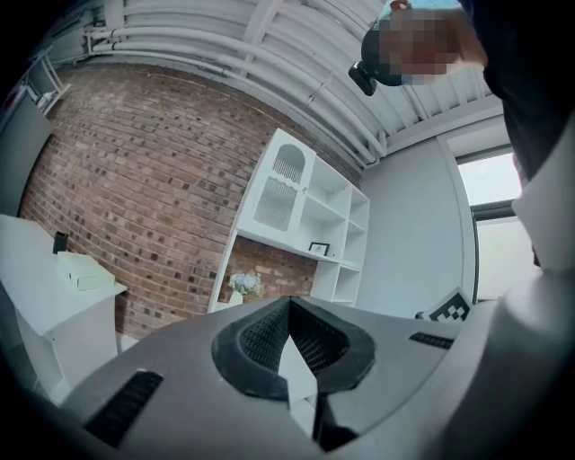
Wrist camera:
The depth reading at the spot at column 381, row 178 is 56 inches.
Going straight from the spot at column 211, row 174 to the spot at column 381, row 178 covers 70 inches.
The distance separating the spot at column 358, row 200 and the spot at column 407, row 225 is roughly 22 inches.
